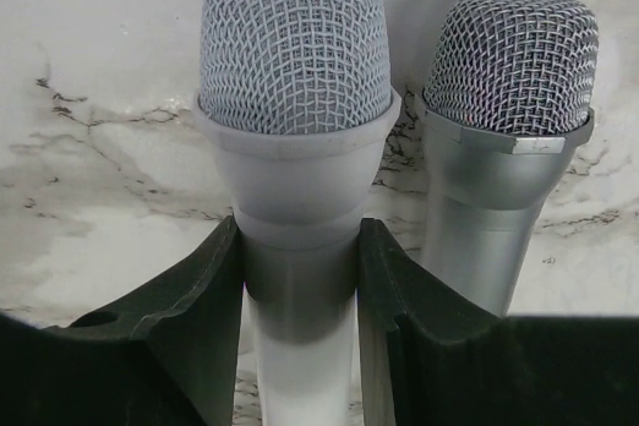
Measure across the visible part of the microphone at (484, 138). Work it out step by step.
Physical size ≈ 4.3 cm
Edges: (418, 113), (565, 168)
Apparent size = √((565 - 418)² + (168 - 113)²) = 157 px
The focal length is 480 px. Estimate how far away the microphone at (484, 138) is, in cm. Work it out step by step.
Distance = focal length · physical size / apparent size = 480 · 4.3 / 157 = 13.1 cm
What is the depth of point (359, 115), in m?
0.101
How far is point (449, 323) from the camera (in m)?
0.070
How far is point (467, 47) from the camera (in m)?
0.123
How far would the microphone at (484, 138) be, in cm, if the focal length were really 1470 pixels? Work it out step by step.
Distance = focal length · physical size / apparent size = 1470 · 4.3 / 157 = 40.3 cm
